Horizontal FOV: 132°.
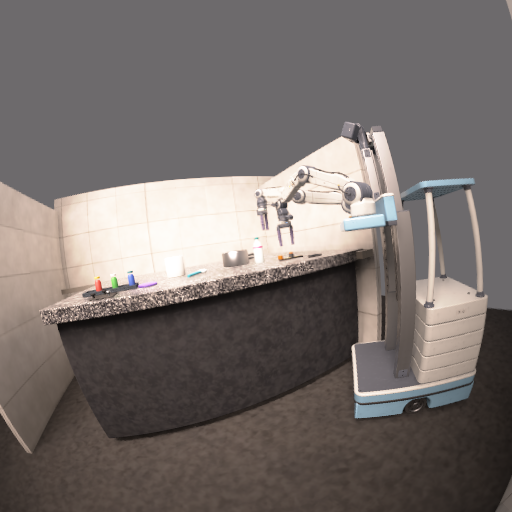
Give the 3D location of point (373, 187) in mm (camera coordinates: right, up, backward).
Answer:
(579, 337, -953)

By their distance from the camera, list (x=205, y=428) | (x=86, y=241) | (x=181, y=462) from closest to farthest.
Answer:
(x=181, y=462)
(x=205, y=428)
(x=86, y=241)

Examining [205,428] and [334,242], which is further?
[334,242]

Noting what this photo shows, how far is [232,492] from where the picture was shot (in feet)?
1.766

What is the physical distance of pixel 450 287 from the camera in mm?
856

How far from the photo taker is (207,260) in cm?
248.6

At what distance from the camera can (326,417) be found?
0.950 metres

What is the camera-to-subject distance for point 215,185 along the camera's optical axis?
252.7 centimetres

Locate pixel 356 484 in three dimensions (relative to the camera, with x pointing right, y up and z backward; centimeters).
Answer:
(40.0, -91.0, -47.5)

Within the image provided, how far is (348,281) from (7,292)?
2.358 meters

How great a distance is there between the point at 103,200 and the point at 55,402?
204.3 centimetres

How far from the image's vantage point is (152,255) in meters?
2.229

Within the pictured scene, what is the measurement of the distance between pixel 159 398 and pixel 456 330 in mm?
1455

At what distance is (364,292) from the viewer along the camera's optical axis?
4.936ft

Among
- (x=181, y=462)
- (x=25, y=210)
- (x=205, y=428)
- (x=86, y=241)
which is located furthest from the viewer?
(x=86, y=241)

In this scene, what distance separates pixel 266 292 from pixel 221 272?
0.955 feet

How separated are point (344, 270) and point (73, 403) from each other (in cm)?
229.5

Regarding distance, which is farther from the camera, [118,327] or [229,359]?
[229,359]

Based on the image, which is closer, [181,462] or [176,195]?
[181,462]

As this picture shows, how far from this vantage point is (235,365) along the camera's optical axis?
3.505 ft

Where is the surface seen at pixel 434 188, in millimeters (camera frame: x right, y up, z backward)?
(789, 298, -726)

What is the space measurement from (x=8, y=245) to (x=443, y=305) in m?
2.557

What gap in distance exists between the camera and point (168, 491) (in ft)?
1.682
